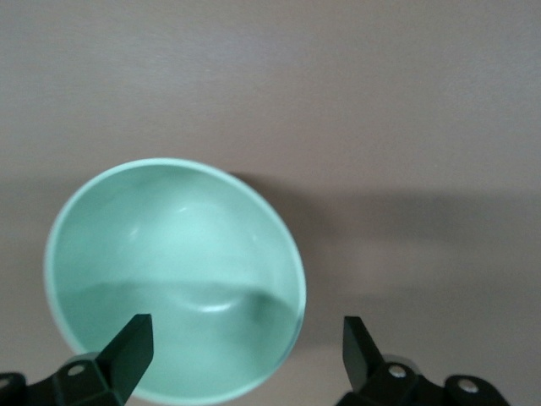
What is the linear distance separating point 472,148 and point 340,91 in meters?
0.083

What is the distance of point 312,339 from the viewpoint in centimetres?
22.1

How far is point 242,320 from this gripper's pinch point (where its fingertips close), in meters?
0.045

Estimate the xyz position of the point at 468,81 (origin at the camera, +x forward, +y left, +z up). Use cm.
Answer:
(17.9, -10.8, 6.8)

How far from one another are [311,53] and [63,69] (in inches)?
5.88

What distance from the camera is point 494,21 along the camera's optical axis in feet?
0.565

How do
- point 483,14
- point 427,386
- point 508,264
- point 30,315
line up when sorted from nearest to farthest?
point 427,386, point 483,14, point 508,264, point 30,315

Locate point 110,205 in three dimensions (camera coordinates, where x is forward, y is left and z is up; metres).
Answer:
(0.179, 0.089, -0.001)

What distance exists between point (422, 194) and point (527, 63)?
87mm

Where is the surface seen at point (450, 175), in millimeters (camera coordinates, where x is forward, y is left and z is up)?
(190, -104, 17)

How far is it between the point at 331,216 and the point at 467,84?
0.345 ft

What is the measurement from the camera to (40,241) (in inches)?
8.80

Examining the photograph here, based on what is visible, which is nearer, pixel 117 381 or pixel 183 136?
pixel 117 381

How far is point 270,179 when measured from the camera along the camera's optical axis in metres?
0.200

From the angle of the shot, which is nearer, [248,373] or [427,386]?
[427,386]

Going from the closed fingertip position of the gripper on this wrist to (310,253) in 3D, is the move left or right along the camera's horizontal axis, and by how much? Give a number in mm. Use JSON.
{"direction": "right", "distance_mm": 35}

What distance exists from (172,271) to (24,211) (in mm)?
110

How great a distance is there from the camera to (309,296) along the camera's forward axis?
8.42 inches

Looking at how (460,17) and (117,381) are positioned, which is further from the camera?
(460,17)

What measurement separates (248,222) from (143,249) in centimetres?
7.0

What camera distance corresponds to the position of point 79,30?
191mm

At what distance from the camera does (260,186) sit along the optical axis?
0.660 ft

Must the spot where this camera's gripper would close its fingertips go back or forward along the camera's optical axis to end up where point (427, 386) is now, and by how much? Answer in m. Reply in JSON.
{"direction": "back", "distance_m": 0.060}

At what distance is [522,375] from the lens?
21.2cm

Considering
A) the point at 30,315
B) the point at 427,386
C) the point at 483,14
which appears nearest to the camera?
the point at 427,386

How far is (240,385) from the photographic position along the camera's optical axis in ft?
0.588

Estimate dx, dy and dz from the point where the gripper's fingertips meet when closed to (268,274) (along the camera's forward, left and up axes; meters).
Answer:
(0.036, -0.008, 0.017)
